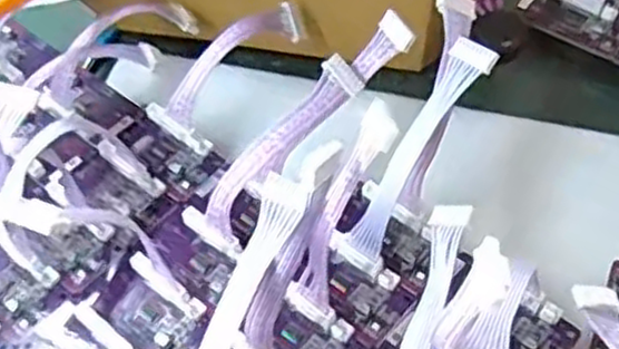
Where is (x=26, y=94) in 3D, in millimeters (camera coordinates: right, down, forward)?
(-127, -36, 368)

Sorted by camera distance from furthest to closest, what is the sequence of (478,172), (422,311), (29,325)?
(478,172), (29,325), (422,311)

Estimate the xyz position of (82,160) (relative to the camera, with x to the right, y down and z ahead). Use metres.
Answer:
(-0.117, -0.007, 0.422)

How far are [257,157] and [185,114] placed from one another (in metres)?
0.068

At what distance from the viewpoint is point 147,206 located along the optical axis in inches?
15.76

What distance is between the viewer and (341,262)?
379mm

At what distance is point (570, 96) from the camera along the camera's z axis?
0.459 metres

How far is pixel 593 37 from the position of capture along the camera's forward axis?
1.522 feet

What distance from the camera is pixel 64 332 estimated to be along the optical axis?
0.365 m

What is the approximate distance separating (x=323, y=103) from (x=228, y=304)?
109 millimetres

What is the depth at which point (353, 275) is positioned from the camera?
14.81 inches

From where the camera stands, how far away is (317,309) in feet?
1.164

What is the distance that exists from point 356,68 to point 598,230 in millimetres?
143

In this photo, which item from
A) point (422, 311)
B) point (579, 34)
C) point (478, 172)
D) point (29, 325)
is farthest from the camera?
point (579, 34)

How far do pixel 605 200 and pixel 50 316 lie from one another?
0.273 m

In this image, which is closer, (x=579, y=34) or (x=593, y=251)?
(x=593, y=251)

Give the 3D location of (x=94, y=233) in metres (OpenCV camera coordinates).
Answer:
(-0.102, 0.028, 0.389)

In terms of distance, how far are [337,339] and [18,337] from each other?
0.142 metres

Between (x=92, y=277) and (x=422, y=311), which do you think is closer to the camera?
(x=422, y=311)

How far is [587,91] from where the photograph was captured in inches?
18.17

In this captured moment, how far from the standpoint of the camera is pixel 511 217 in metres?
0.399

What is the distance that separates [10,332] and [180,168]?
110mm

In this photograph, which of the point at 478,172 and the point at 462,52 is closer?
the point at 462,52
